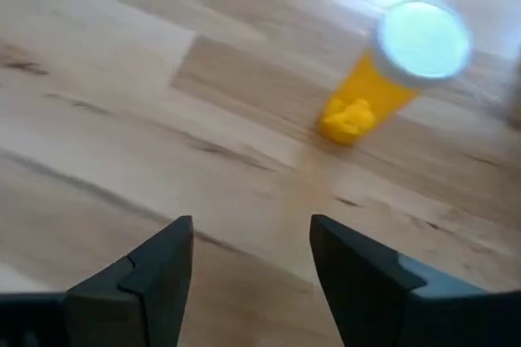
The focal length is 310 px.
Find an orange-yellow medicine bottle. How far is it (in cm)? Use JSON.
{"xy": [417, 54], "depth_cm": 8.6}
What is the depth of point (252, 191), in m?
0.14
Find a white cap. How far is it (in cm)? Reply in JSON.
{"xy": [421, 35], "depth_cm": 8.8}
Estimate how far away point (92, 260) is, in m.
0.13
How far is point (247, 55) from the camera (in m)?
0.15
